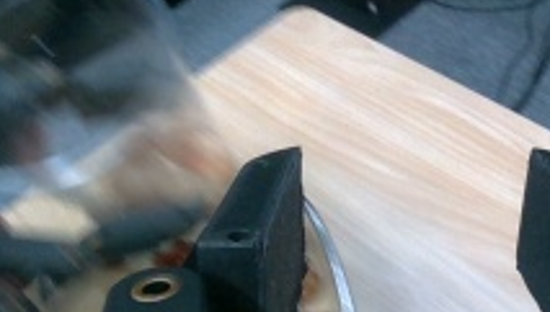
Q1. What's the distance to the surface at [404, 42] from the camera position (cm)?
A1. 143.0 centimetres or so.

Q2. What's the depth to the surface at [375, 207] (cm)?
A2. Roughly 43.1 centimetres from the viewpoint.

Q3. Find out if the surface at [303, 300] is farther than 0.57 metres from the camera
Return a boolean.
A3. False

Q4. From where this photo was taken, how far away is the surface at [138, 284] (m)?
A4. It's roughly 0.073 metres from the lens.

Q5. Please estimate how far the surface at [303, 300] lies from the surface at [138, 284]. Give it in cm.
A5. ~21.2 centimetres

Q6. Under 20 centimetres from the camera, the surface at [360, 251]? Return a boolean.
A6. False

